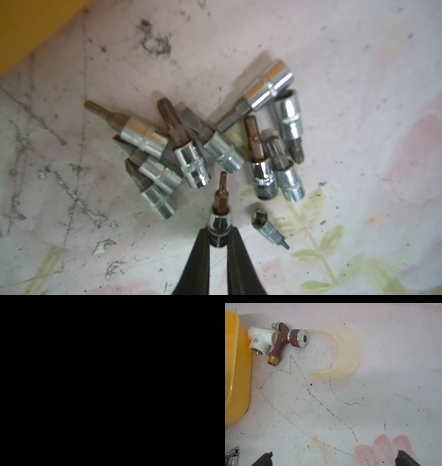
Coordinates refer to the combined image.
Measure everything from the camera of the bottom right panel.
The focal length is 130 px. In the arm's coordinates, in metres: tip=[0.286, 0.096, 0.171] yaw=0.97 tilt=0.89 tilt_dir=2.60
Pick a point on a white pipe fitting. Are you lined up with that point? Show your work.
White pipe fitting: pixel (263, 336)
Going straight down, the gripper lands at: (340, 452)
Error right in the picture ~ -0.172 m
Error up in the picture ~ 0.224 m
Picture right, in the arm's axes = (cos(yaw), sin(yaw)) = (cos(0.97), sin(0.97)) = (0.565, 0.825)
Picture up, in the arm's axes = (-sin(yaw), cos(yaw)) = (-0.825, 0.565)
Move = error right * picture right + error up * picture up = -0.172 * (0.565, 0.825) + 0.224 * (-0.825, 0.565) = (-0.282, -0.015) m
New position = tip + move = (0.286, 0.096) + (-0.282, -0.015) = (0.004, 0.081) m
Distance to move = sqrt((-0.282)**2 + (-0.015)**2) = 0.282 m
Lined up (within 0.02 m)? 0.282 >= 0.02, so no
